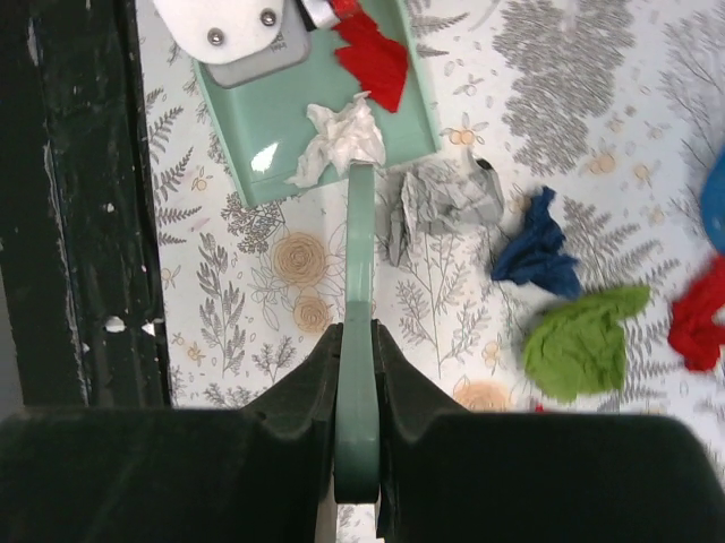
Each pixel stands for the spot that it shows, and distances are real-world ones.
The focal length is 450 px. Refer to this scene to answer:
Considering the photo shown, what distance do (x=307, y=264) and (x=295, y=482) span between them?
27.8 cm

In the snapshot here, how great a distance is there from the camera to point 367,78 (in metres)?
0.298

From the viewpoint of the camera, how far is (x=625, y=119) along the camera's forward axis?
0.975 ft

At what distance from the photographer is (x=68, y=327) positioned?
13.63 inches

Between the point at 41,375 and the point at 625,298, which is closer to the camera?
the point at 625,298

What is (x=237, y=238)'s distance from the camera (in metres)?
0.328

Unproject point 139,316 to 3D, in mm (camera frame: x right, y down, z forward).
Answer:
(-174, 31, 345)

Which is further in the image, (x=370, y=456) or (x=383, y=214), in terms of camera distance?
(x=383, y=214)

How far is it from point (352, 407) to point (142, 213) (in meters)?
0.303

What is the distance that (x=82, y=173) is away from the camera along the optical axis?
33.4cm

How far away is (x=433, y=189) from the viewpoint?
1.025 ft

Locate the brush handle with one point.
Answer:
(358, 339)

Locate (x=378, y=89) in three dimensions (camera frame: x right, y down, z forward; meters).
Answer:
(0.011, -0.126, 0.298)

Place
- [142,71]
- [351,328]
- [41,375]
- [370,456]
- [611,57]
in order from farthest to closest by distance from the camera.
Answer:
[41,375]
[142,71]
[611,57]
[351,328]
[370,456]

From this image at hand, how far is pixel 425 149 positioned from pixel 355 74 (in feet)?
0.228

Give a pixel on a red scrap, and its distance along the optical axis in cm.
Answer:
[374, 57], 29.5 cm

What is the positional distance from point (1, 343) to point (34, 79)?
20.8 centimetres

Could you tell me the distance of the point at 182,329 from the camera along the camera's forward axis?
33.9 centimetres

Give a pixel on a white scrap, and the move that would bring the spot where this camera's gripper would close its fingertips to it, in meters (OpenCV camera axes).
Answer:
(340,136), offset (-0.013, -0.108, 0.134)

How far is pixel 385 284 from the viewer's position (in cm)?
32.3
